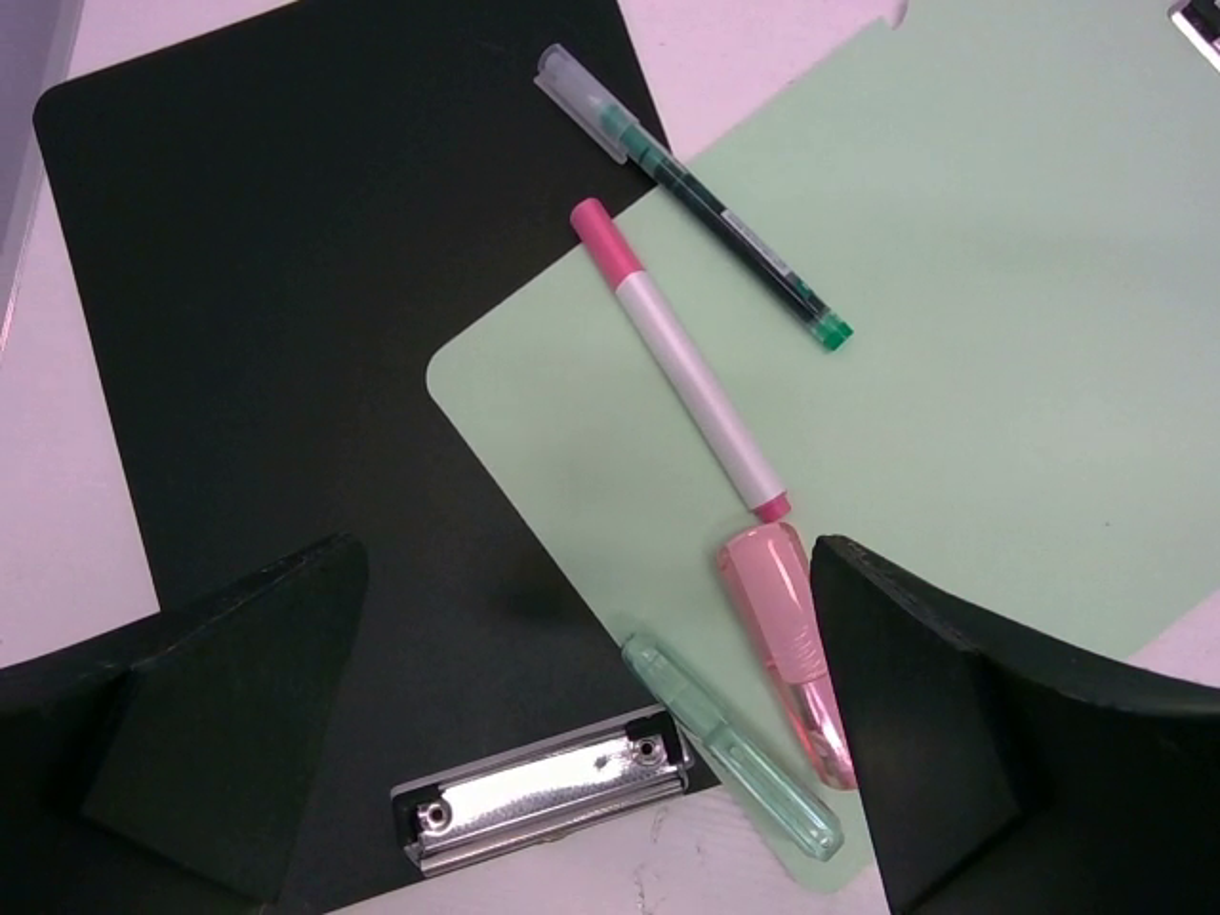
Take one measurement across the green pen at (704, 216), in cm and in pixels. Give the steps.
Actual size ≈ 14.2 cm
Edge pixels: (541, 58), (838, 346)
Size in pixels = √((838 - 541)² + (346 - 58)²) = 414 px
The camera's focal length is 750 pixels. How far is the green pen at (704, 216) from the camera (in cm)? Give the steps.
Depth = focal length × actual size / size in pixels = 750 × 14.2 / 414 = 25.7 cm
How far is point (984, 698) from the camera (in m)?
0.080
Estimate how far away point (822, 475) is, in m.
0.246
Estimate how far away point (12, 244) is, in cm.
27.4
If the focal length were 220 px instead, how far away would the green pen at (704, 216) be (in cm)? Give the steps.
Depth = focal length × actual size / size in pixels = 220 × 14.2 / 414 = 7.5 cm
